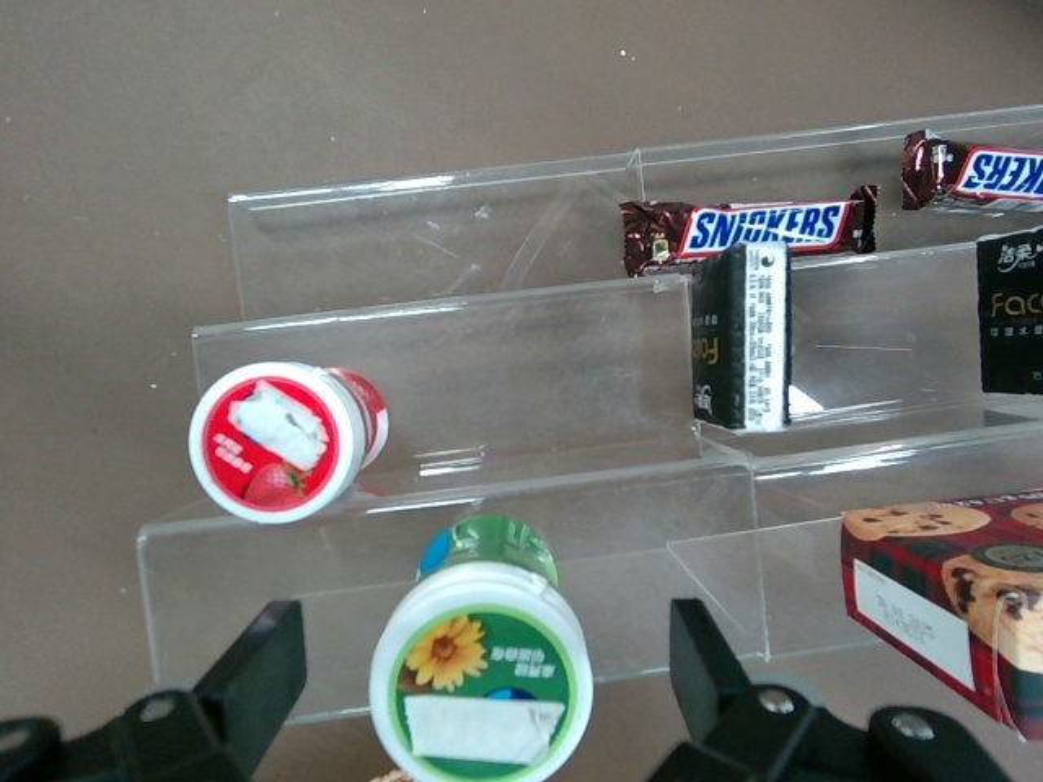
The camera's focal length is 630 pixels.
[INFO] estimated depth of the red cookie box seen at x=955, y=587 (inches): 7
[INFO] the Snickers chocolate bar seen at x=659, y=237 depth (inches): 14
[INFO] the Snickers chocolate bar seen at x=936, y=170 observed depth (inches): 14
